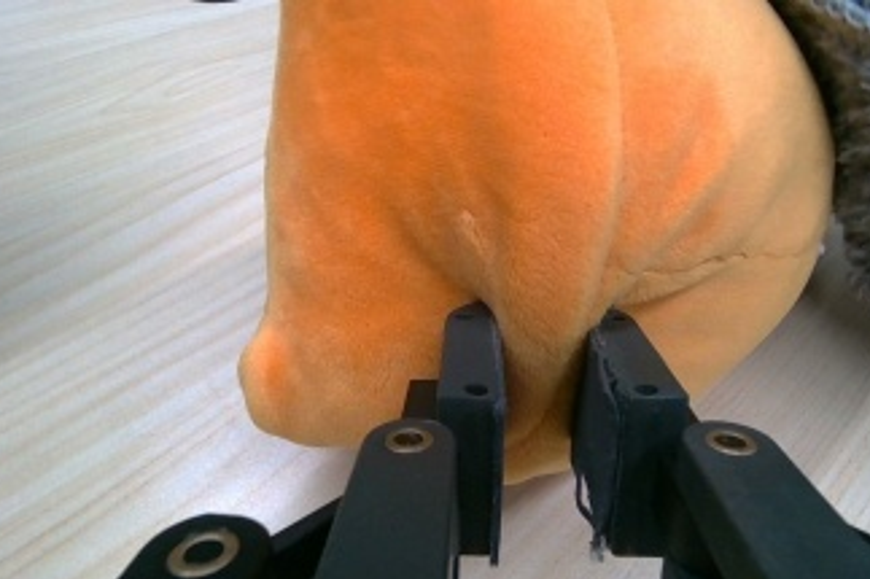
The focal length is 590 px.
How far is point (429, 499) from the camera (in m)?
0.062
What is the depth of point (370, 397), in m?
0.106
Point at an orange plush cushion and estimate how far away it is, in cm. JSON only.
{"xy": [550, 157], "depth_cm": 8.7}
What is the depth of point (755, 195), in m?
0.115
